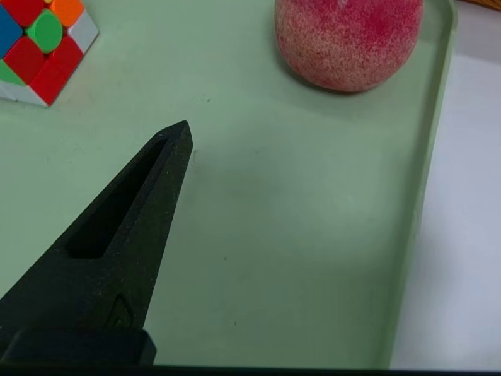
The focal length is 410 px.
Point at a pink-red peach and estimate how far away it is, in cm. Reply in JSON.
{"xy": [348, 5], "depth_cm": 16.6}
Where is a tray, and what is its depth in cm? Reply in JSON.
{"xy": [278, 294], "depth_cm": 16.8}
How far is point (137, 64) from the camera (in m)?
0.23
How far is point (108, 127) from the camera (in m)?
0.20
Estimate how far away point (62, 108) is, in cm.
21.0
